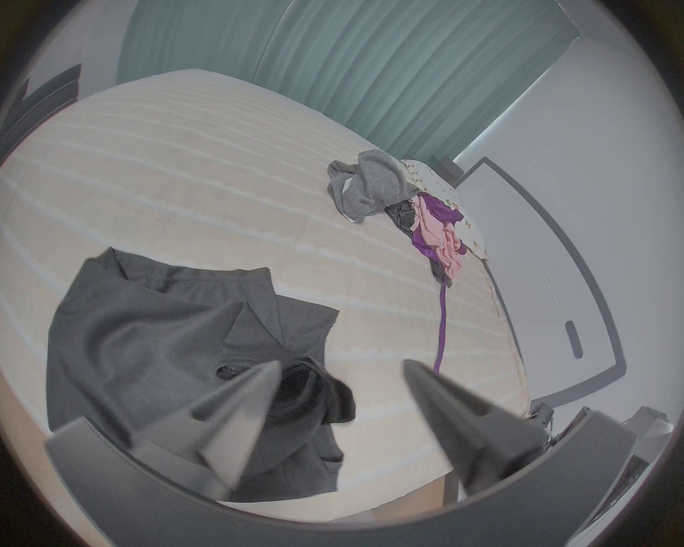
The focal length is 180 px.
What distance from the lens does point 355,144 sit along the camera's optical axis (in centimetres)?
77.5

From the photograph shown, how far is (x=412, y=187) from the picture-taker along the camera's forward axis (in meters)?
0.508

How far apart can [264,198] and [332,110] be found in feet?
4.473

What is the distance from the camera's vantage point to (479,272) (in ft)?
2.466

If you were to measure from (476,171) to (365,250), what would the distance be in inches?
51.97

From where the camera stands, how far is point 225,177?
0.260m

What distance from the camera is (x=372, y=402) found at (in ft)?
0.663

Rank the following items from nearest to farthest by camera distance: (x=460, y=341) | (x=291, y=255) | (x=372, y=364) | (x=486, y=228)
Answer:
(x=372, y=364), (x=291, y=255), (x=460, y=341), (x=486, y=228)

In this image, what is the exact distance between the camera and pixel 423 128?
1.156 metres

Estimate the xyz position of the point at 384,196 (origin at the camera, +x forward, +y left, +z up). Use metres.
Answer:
(0.401, -0.099, 0.179)

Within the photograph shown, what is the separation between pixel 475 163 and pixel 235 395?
169.9 cm

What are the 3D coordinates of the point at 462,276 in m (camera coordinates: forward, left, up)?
(0.588, -0.430, -0.007)

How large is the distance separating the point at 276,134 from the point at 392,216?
0.407m

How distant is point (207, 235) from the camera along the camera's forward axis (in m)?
0.200

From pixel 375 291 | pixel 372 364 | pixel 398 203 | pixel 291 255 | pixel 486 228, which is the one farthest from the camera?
pixel 486 228

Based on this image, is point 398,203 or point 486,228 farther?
point 486,228

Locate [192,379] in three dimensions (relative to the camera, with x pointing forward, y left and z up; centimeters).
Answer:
(11.3, 12.2, -8.6)

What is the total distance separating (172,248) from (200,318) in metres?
0.100

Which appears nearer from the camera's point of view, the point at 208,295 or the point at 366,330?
the point at 208,295

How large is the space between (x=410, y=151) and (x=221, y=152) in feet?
5.121

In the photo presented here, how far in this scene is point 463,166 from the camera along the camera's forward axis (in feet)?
3.886

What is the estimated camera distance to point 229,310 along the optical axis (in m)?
0.163

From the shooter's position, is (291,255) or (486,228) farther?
(486,228)
